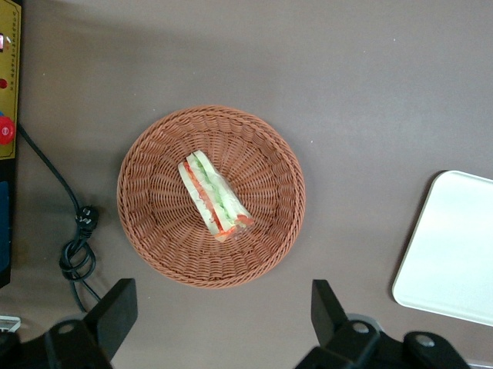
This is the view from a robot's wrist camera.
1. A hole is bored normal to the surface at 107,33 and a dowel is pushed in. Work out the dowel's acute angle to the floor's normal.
0 deg
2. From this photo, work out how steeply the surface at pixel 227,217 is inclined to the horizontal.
31 deg
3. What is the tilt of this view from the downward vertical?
10 deg
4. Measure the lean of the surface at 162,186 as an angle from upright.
86 deg
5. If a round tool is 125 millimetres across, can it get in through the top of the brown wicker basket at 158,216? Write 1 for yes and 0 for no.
1
